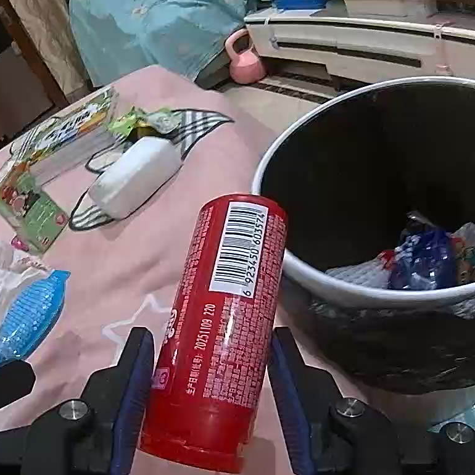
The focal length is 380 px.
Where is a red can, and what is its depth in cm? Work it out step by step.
Pixel: (221, 329)
Opposite edges: (171, 318), (269, 342)
Span in pixels = √((269 - 171)² + (342 - 318)²) = 101 px
True span ≈ 3.0 cm
Distance from the camera = focal length · true span / span in pixels = 380 · 3.0 / 101 = 11.3 cm
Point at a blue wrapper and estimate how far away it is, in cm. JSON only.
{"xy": [30, 316], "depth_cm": 16.4}
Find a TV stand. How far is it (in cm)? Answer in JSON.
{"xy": [416, 33], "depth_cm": 81.4}
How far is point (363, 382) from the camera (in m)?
0.161
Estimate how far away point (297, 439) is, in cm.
7.4
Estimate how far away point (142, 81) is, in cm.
62.5
